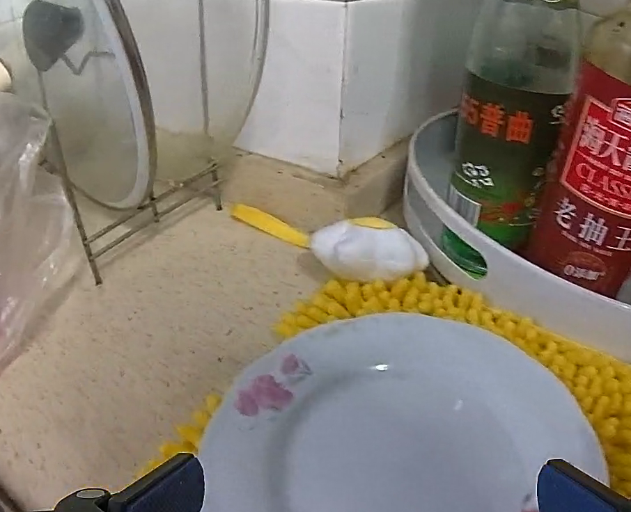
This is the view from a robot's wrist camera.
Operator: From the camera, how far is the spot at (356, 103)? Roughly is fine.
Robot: Approximately 34 cm.
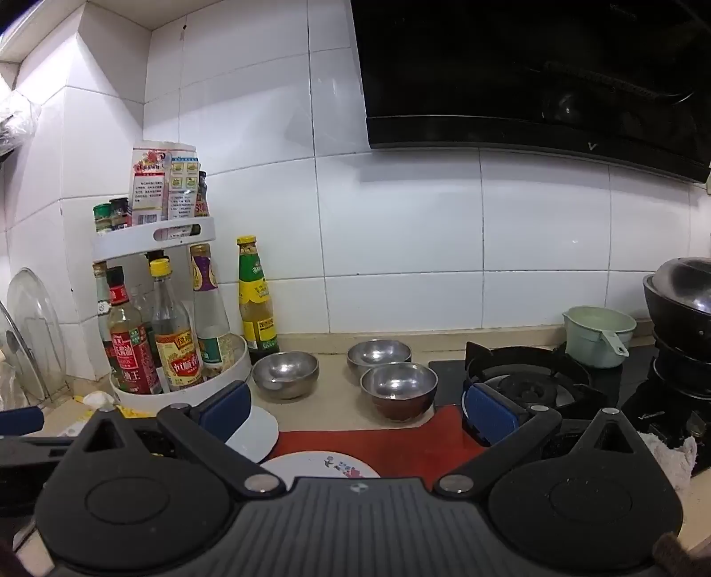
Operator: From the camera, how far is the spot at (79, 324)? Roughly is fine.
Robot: Approximately 47 cm.
